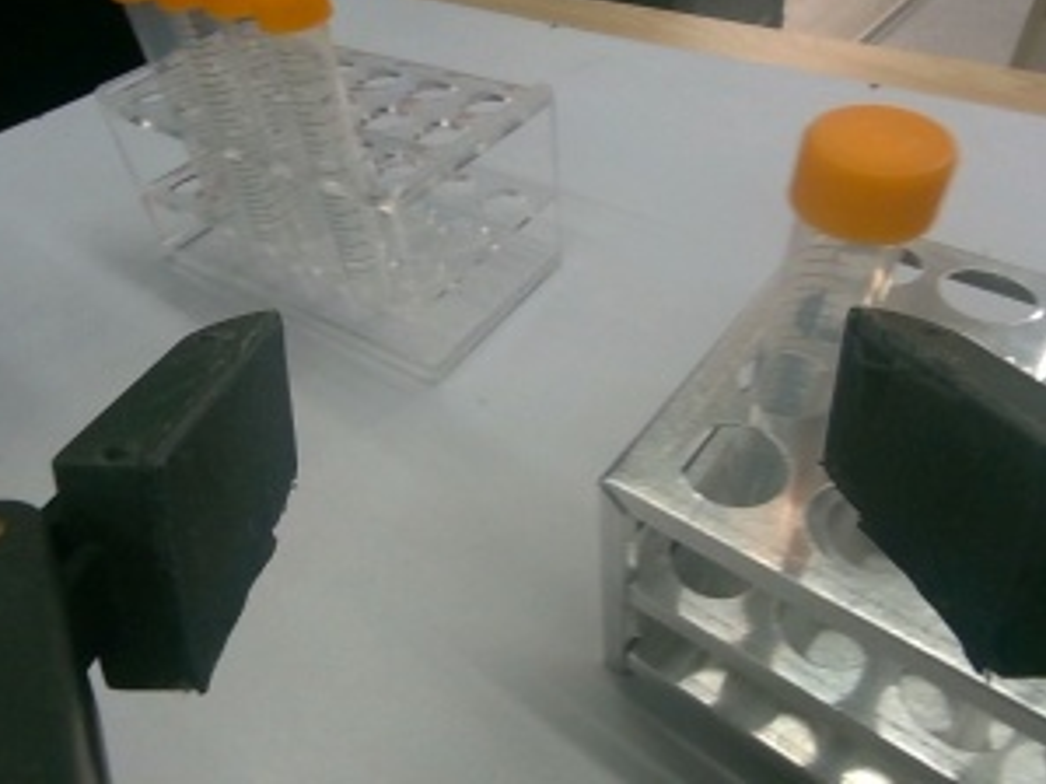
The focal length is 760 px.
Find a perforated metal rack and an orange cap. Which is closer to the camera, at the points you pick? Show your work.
Perforated metal rack: pixel (869, 687), depth ≈ 13.4 cm
Orange cap: pixel (876, 162), depth ≈ 10.3 cm
Compare the depths: 10.3 < 13.4
Closer to the camera: orange cap
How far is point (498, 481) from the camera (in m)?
0.228
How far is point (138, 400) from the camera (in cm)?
7.8
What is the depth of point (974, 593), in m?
0.079
